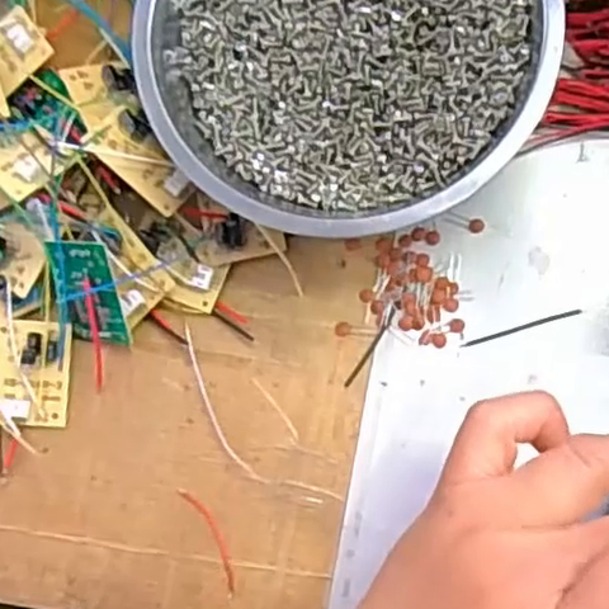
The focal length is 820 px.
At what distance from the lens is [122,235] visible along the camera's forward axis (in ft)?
1.06

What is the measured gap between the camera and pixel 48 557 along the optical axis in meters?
0.32

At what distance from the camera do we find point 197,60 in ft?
1.02

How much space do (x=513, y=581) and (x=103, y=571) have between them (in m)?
0.17

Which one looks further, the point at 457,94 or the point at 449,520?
the point at 457,94

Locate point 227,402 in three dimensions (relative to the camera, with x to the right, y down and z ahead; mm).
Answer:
(-29, 38, 317)

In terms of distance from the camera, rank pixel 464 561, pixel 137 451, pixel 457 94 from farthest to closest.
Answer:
pixel 137 451, pixel 457 94, pixel 464 561

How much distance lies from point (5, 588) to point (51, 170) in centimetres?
16.0

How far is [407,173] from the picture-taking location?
297 mm

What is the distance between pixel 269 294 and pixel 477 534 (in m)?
0.14

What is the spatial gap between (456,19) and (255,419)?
0.537ft

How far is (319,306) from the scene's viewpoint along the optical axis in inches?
12.54

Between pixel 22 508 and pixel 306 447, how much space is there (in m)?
0.11

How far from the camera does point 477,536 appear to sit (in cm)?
21.9

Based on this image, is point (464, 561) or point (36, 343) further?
point (36, 343)

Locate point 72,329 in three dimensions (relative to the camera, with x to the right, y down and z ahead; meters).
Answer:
(-0.088, 0.010, 0.328)

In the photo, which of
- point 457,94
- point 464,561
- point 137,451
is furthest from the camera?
point 137,451

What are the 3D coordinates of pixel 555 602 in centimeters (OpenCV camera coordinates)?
(6.3, 7.6, 19.7)

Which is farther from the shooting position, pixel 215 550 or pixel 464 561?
pixel 215 550

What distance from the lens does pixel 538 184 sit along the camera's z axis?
0.31 metres

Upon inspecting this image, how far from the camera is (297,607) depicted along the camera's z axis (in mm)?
299

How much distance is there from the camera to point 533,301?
0.30m

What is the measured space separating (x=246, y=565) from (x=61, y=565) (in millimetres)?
72
